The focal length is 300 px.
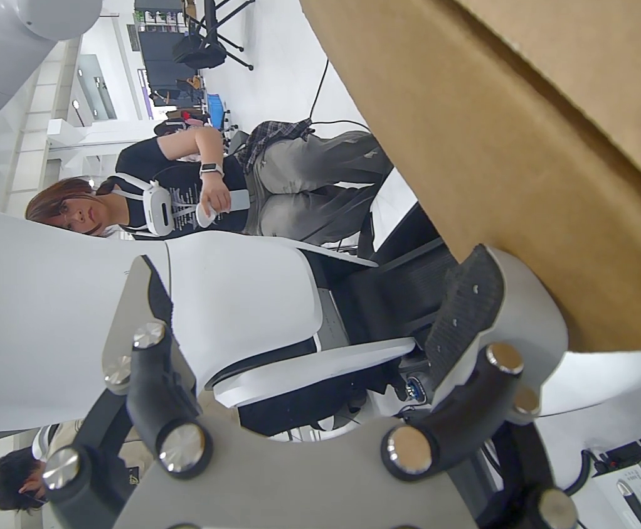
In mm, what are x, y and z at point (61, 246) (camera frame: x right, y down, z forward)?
(-280, -18, 303)

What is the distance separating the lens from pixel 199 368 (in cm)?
33.0

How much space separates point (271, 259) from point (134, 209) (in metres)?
0.805

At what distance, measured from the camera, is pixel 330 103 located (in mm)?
1735

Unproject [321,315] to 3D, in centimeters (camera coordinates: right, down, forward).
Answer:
(-0.3, 7.1, 41.7)

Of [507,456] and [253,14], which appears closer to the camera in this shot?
[507,456]

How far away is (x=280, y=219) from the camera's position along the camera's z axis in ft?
3.294

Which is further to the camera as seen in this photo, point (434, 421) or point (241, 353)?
point (241, 353)

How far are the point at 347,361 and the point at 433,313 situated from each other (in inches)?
11.56

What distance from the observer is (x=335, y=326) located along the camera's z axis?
0.712m

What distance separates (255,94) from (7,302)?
3366 mm

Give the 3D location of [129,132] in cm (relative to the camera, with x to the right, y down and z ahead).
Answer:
(-327.6, -222.5, 473.9)

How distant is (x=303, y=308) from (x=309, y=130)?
691 millimetres

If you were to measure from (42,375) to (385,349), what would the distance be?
0.490 meters

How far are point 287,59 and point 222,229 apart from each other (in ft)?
5.634

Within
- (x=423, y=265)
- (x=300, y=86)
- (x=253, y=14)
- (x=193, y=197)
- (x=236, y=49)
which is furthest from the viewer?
(x=236, y=49)

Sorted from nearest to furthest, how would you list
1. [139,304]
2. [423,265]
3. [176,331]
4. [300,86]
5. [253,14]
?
[139,304], [176,331], [423,265], [300,86], [253,14]

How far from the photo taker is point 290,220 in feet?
3.163

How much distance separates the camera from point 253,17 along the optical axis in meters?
2.570

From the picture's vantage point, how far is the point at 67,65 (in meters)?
4.220

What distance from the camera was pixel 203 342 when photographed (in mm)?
327

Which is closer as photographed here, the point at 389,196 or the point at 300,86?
the point at 389,196

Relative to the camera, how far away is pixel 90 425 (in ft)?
0.243
